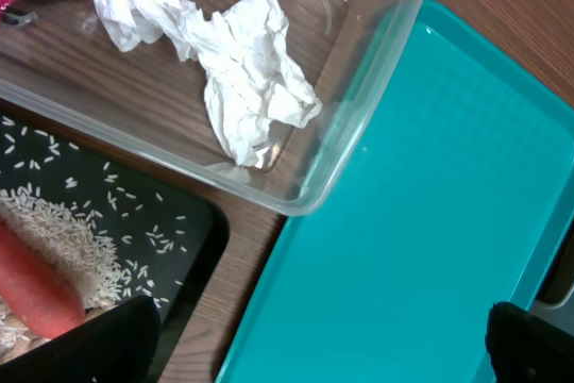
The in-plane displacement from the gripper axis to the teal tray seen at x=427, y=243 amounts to 10.4 centimetres right and 12.5 centimetres down.
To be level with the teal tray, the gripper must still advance 21.8 centimetres.
